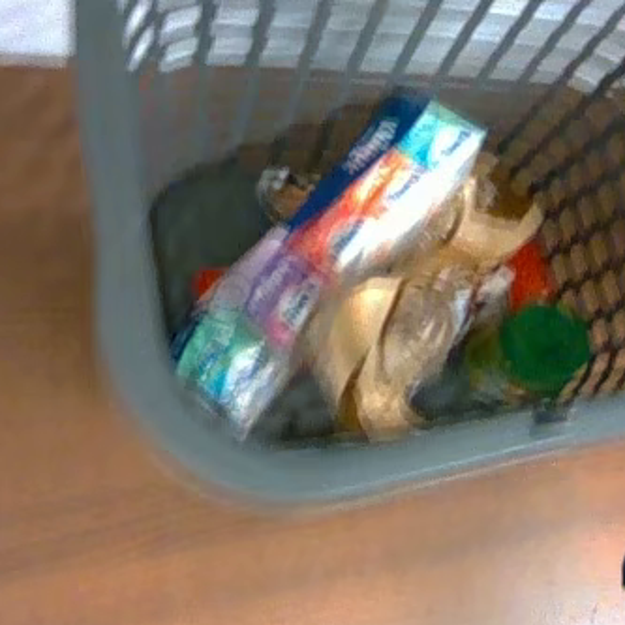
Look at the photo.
[INFO] L/R of the green lid at column 541, row 335 w.r.t. gripper: right
[INFO] TCP approach offset of the green lid at column 541, row 335: 14 in
